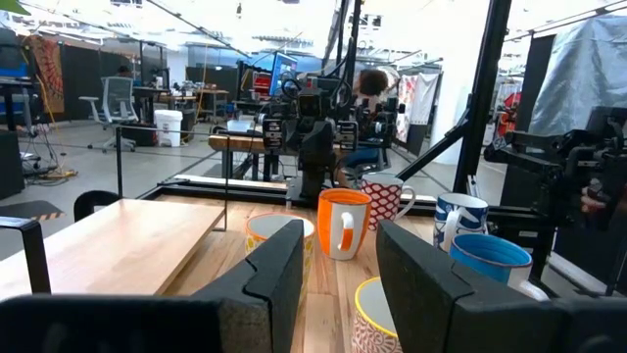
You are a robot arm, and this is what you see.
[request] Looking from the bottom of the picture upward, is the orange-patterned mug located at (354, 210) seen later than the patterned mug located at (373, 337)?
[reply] yes
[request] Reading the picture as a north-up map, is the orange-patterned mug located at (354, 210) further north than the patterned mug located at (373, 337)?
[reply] yes
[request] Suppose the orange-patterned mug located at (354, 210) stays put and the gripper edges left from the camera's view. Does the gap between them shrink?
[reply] no
